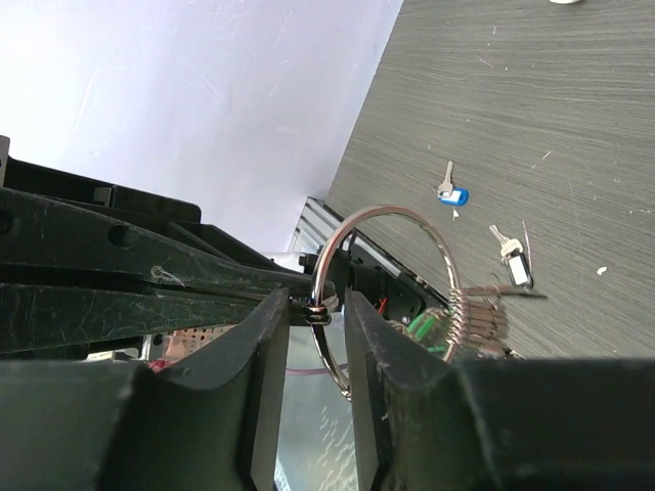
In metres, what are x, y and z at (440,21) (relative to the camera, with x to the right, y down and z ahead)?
(0.181, -0.349, 0.609)

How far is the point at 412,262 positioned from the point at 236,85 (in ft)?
1.422

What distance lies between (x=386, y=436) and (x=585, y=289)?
0.396 m

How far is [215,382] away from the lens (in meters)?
0.064

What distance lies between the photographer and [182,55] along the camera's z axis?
2.125ft

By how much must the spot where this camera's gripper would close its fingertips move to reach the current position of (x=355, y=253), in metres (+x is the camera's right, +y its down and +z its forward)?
(0.058, -0.013, 0.525)

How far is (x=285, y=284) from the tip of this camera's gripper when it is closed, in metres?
0.013

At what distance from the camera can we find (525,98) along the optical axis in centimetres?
46.4

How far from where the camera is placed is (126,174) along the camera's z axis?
0.692 metres

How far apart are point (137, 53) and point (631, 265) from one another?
0.699 metres

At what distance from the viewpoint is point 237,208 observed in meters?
0.804

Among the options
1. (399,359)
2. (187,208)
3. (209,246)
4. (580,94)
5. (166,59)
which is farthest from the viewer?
(166,59)

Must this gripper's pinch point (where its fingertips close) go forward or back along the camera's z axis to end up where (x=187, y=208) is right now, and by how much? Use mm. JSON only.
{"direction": "forward", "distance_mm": 44}

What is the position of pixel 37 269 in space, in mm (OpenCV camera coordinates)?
(-88, 6, 122)

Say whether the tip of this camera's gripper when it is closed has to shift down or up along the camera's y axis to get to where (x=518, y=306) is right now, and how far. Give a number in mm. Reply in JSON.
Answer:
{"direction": "down", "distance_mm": 42}

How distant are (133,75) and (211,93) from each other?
0.403 ft

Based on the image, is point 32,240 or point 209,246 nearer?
point 32,240

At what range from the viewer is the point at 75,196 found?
161mm

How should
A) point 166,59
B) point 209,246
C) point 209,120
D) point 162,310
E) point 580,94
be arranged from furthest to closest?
point 209,120, point 166,59, point 580,94, point 209,246, point 162,310

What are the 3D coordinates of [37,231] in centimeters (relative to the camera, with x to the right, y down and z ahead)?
(-8.6, -0.6, 12.0)

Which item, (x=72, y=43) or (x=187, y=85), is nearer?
(x=72, y=43)

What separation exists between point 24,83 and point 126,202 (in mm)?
589

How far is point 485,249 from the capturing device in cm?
47.4

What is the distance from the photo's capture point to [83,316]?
129mm

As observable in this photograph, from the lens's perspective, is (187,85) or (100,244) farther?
(187,85)

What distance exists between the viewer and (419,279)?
561 mm

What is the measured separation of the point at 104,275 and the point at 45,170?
55 mm
